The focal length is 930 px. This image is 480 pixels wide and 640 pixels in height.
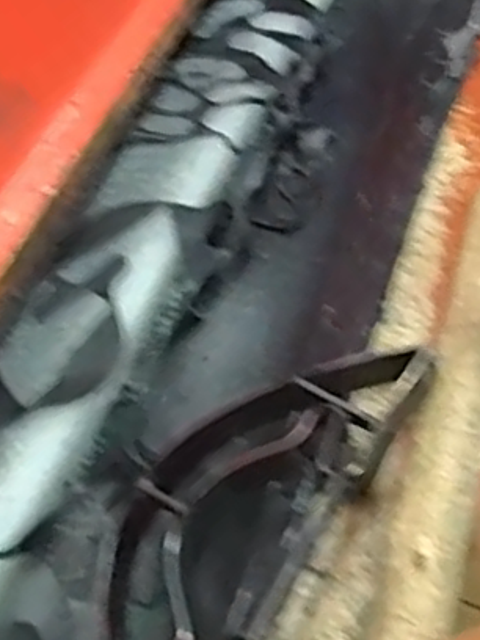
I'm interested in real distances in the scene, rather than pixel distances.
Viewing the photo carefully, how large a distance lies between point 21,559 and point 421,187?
36.0 cm

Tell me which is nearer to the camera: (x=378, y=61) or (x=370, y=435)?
(x=370, y=435)

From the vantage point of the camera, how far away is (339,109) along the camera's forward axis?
74.9cm

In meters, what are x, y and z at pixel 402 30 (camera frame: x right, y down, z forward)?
(0.141, -0.253, 0.785)

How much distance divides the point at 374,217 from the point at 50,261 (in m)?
0.224

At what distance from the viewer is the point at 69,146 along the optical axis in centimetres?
61.9

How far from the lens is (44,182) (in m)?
0.591

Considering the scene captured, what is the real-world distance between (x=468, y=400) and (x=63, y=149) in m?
0.306

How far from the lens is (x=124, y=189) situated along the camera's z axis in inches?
26.15

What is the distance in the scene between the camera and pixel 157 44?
2.281ft

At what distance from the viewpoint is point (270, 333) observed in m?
0.607

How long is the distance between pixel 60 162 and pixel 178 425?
0.608 feet

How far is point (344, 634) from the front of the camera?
48.2 cm

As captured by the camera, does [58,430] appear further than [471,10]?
No

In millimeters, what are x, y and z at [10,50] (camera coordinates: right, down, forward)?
(-134, -158, 547)

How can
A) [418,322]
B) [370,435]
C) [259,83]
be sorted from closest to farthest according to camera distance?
[370,435], [418,322], [259,83]

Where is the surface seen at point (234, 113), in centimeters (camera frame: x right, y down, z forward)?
(-0.4, -15.6, 69.5)

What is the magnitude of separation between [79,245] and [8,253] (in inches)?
3.20

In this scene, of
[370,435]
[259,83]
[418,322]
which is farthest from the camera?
[259,83]

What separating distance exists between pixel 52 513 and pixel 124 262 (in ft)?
0.541

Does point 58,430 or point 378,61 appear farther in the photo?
point 378,61

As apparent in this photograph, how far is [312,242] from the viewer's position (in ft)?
2.159

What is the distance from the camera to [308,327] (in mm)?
604
